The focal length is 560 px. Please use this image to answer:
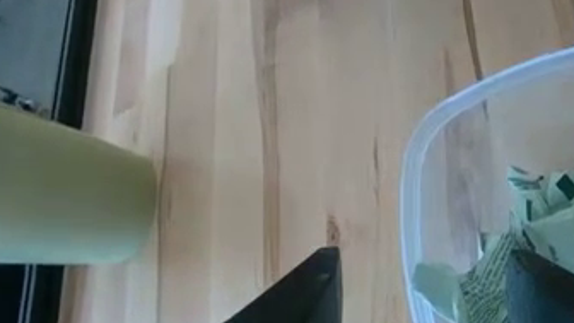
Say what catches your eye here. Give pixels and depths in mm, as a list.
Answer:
- cream round cup [19, 183]: 319 mm

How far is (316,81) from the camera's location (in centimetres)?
28.9

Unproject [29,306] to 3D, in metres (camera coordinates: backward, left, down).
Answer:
(-0.438, 0.186, 0.108)

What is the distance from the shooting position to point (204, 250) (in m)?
0.325

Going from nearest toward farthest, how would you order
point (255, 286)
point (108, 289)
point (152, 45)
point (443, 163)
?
1. point (443, 163)
2. point (255, 286)
3. point (108, 289)
4. point (152, 45)

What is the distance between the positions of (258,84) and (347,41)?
0.067 metres

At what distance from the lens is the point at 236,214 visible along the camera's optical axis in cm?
31.2

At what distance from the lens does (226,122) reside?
0.341 meters

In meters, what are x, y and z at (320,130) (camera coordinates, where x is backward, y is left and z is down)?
(-0.277, -0.018, -0.015)

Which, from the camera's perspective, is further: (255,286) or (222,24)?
(222,24)

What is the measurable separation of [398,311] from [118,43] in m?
0.359

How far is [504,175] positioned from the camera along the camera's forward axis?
19.7cm

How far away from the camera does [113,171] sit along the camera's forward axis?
0.365 metres

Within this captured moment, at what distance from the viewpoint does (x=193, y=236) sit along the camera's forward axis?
1.102ft

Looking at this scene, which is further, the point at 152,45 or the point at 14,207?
the point at 152,45

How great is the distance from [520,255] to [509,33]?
0.140 metres

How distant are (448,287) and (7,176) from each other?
0.835 ft

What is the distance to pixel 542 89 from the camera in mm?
193
